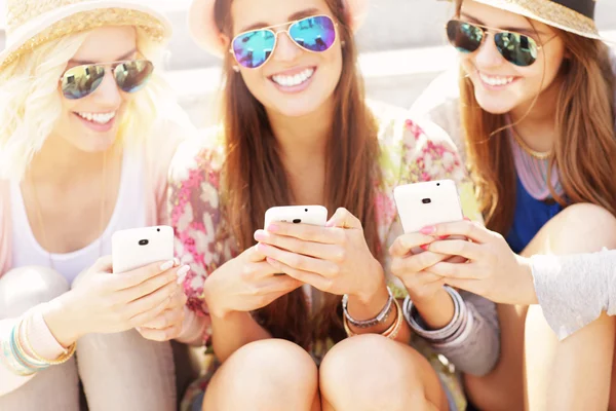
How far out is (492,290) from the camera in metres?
1.97

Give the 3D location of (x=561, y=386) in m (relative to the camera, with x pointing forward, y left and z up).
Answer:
(1.99, -0.62, -0.45)

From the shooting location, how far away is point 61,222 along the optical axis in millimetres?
2555

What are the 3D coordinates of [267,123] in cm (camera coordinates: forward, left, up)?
(249, 13, 25)

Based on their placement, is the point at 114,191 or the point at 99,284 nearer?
the point at 99,284

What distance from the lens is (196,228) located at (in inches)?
91.4

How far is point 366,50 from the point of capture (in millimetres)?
2631

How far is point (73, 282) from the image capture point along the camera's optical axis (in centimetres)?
236

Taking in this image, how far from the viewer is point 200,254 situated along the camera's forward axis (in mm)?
2309

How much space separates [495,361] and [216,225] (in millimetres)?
900

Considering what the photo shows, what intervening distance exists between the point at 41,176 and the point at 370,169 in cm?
105

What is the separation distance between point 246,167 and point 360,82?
0.43 meters

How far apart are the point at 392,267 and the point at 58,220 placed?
44.9 inches

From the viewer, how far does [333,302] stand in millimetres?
2344

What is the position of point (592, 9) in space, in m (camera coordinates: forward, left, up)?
(2.43, -0.86, 0.59)

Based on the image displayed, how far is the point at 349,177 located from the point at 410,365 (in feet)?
2.05

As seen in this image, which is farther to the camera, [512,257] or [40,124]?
[40,124]

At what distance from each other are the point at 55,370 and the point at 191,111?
1832 millimetres

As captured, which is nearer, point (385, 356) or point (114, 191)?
point (385, 356)

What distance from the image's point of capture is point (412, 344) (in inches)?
93.7

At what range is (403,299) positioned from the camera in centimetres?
240
